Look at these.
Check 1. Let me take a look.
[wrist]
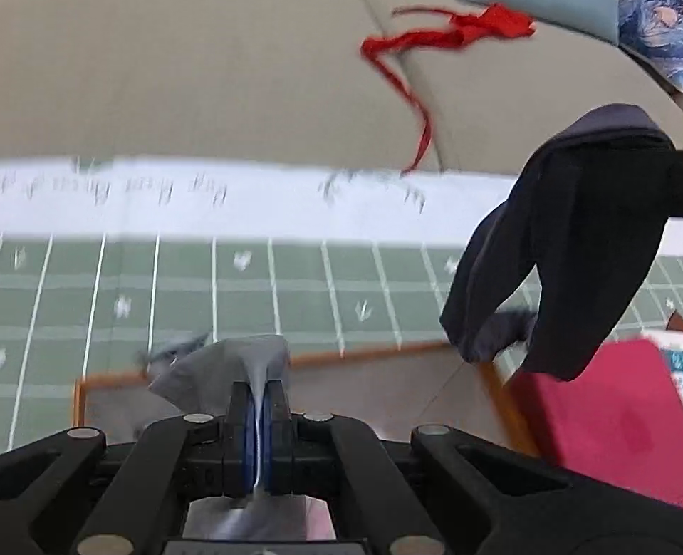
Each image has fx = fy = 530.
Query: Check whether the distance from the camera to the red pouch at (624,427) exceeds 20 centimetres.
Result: yes
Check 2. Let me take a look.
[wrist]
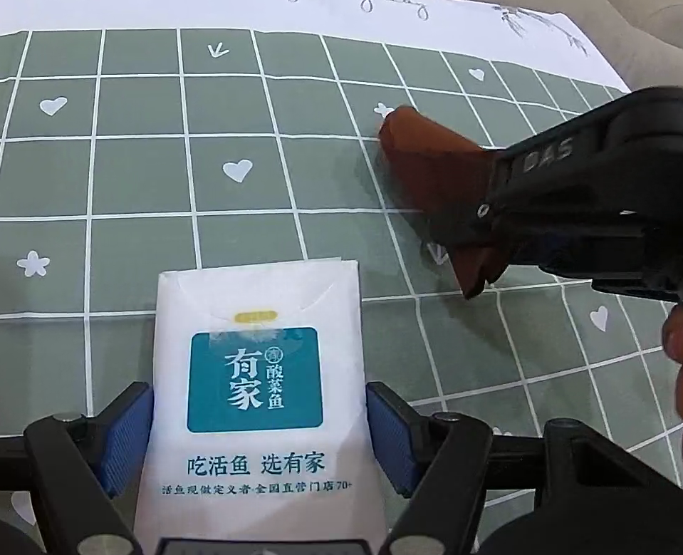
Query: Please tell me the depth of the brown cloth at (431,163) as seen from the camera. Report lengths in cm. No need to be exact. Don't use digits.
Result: twenty-four centimetres
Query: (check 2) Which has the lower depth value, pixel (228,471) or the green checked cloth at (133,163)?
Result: pixel (228,471)
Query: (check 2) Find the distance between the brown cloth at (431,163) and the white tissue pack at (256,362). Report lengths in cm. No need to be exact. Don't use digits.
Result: thirteen centimetres
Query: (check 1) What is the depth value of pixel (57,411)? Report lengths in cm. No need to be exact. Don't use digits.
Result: thirty-one centimetres
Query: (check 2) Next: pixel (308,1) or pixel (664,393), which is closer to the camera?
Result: pixel (664,393)
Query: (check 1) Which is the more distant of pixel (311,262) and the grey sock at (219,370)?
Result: pixel (311,262)
